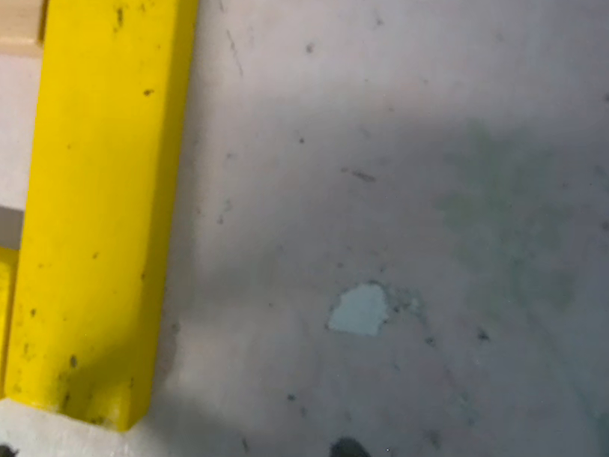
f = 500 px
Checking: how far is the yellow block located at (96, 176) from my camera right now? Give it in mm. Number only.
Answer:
96
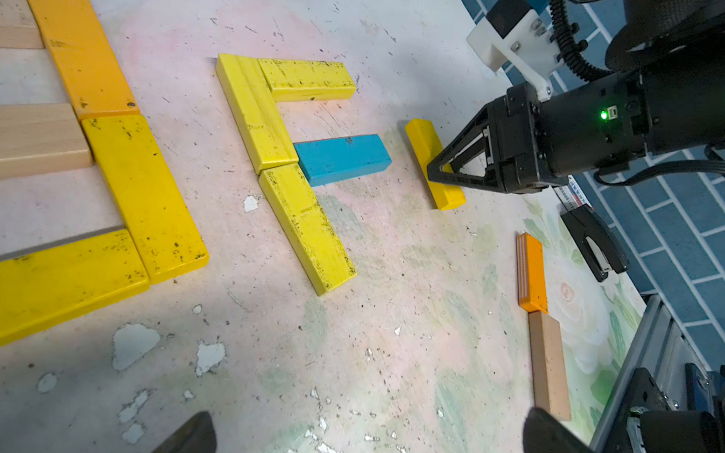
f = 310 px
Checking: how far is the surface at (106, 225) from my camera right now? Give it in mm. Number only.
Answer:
169
